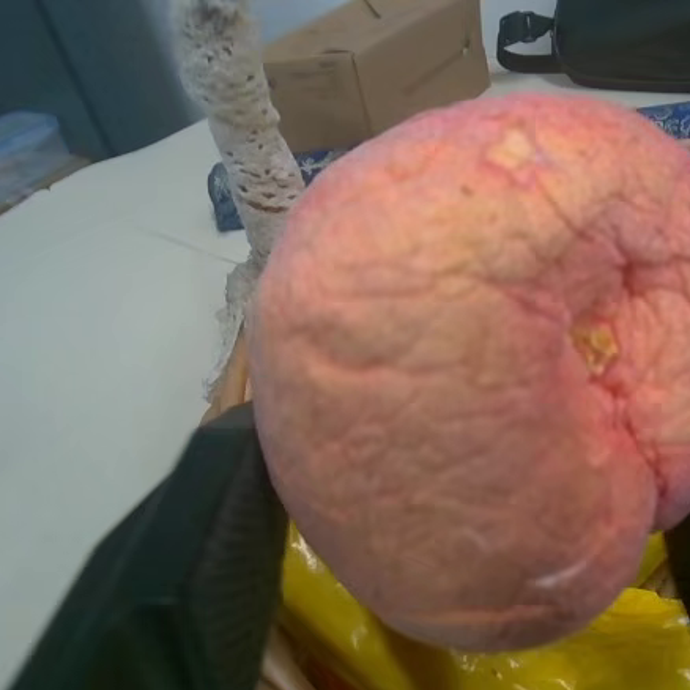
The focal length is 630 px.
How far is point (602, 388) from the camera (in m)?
0.065
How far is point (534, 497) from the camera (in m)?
0.061
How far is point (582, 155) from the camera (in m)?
0.065
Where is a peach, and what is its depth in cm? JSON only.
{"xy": [514, 323], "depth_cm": 6.0}
